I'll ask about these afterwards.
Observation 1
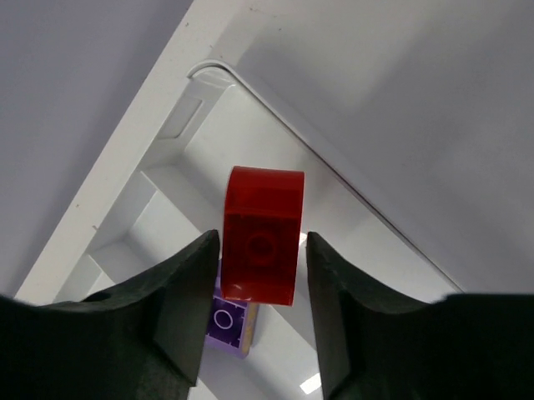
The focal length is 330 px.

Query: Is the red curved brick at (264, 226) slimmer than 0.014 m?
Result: Nope
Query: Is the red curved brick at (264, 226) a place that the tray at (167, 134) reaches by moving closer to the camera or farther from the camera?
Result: Closer
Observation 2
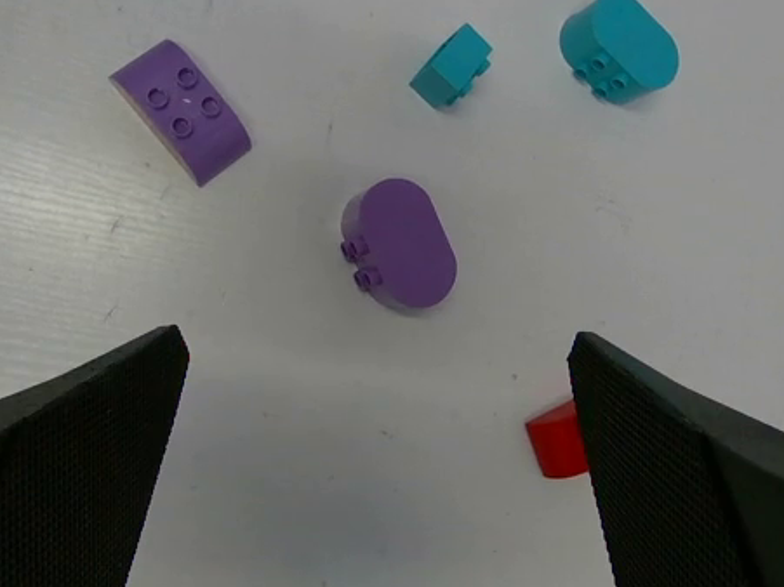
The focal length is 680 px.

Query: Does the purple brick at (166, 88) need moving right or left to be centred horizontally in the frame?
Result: Right
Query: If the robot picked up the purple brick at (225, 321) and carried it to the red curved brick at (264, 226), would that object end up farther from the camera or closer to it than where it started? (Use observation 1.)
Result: Closer
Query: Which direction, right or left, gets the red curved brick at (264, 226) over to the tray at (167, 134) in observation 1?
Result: Left
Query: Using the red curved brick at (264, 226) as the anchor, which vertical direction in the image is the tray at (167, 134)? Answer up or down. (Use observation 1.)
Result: Up
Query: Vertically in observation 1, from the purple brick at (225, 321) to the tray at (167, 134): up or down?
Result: Up
